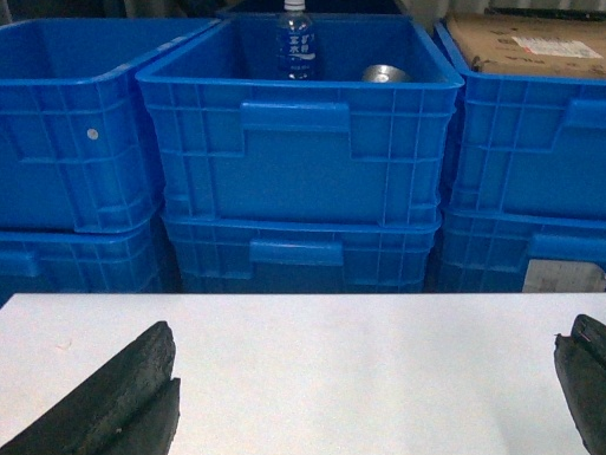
Prompt: Along the gripper's forward direction, how far do the fingertips have left to the big deep blue bin at (337, 148)?
Response: 37cm from the fingertips.

